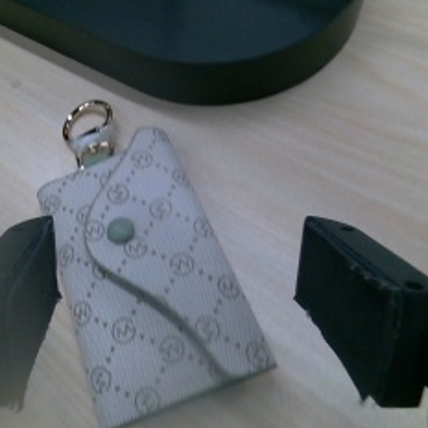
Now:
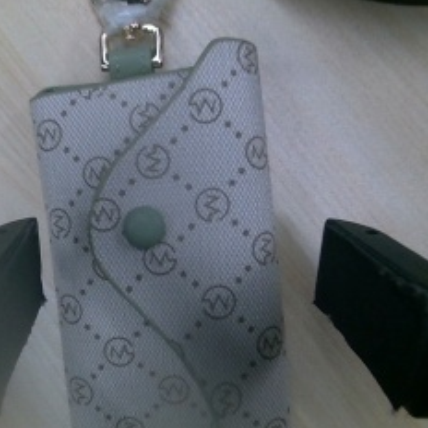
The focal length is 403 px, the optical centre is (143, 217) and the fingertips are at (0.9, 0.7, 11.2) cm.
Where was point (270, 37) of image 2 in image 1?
[177, 136]
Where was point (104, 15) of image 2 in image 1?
[76, 145]
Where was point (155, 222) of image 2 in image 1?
[127, 225]
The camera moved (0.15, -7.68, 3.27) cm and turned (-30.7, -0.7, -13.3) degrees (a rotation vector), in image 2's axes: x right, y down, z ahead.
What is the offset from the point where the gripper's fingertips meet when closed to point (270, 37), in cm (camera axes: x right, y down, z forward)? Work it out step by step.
Same point in image 1: (177, 136)
Lens distortion: small
Without the rotation = (177, 136) rotated by (30.7, 0.7, 13.3) degrees = (247, -128)
Shift in y = -128 - 37 = -165 px
Pixels from centre = -128 - 217 = -345 px
Depth = (focal length · move down - pixels from centre · move ahead) / shift = (403 · (-7.68) - (-345) · 3.27) / (-165) = (-3095.04 - (-1128.15)) / (-165) = -1966.89 / (-165) = 11.9 cm
Right of the camera = (x - centre x) · depth / focal length = (270 - 143) · 11.9 / 403 = 3.8 cm
Down from the camera = (y - centre y) · depth / focal length = (37 - 217) · 11.9 / 403 = -5.3 cm
Offset = (right, down, depth) - fingertips = (3.8, -5.3, 11.9) - (0.9, 0.7, 11.2) = (2.9, -6.0, 0.7) cm
If I closed now, would that point be between the fingertips? no
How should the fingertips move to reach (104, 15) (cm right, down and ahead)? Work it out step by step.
Same point in image 1: (76, 145)
Lens distortion: small
Without the rotation = (76, 145) rotated by (30.7, 0.7, 13.3) degrees = (116, -148)
Shift in y = -148 - 15 = -163 px
Pixels from centre = -148 - 217 = -365 px
Depth = (focal length · move down - pixels from centre · move ahead) / shift = (403 · (-7.68) - (-365) · 3.27) / (-163) = (-3095.04 - (-1193.55)) / (-163) = -1901.49 / (-163) = 11.7 cm
Right of the camera = (x - centre x) · depth / focal length = (104 - 143) · 11.7 / 403 = -1.1 cm
Down from the camera = (y - centre y) · depth / focal length = (15 - 217) · 11.7 / 403 = -5.9 cm
Offset = (right, down, depth) - fingertips = (-1.1, -5.9, 11.7) - (0.9, 0.7, 11.2) = (-2.0, -6.6, 0.5) cm
If I closed now, would that point be between the fingertips? no
